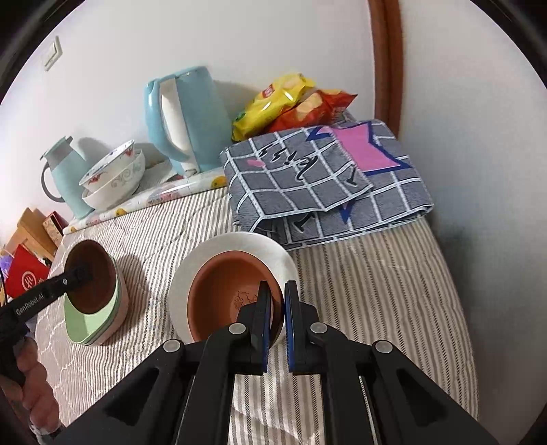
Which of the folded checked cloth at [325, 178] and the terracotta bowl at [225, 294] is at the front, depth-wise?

The terracotta bowl

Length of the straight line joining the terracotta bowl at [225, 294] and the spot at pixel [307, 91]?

341 millimetres

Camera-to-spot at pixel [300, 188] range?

258 millimetres

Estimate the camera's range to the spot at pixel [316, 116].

268 millimetres

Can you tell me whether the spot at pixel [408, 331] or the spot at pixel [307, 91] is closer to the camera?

The spot at pixel [408, 331]

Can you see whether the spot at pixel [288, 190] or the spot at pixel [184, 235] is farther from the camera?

The spot at pixel [184, 235]

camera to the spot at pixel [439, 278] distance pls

193 millimetres

